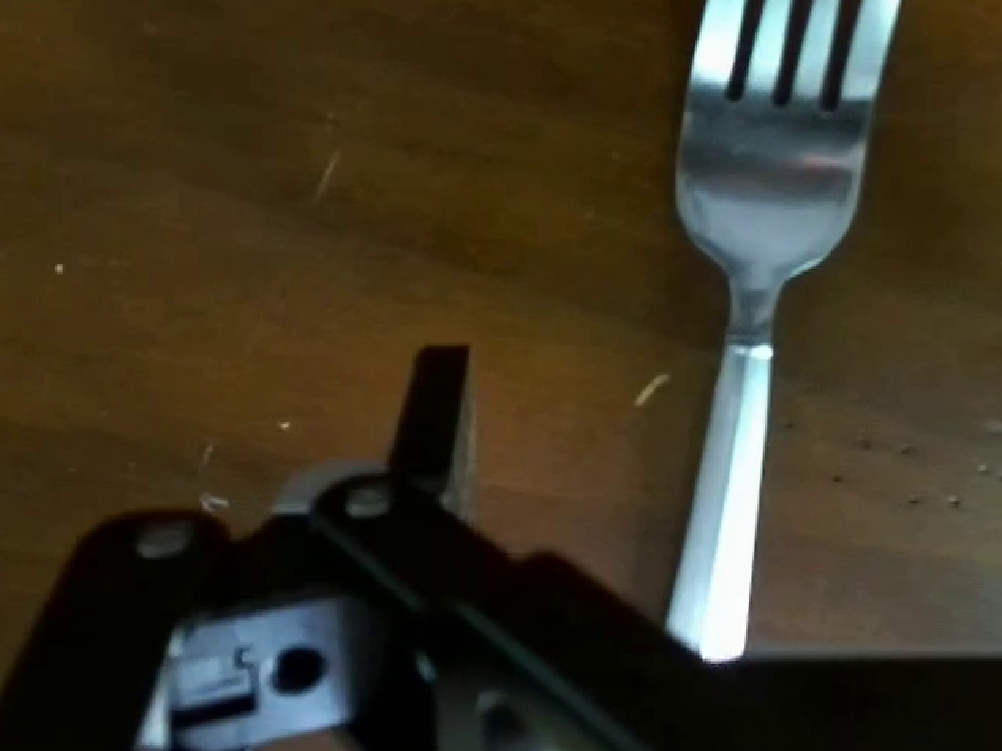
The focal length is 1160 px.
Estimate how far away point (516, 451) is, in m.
0.191
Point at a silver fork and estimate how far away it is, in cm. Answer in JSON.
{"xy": [767, 150], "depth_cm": 17.2}
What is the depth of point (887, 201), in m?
0.176
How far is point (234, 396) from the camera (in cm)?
19.1
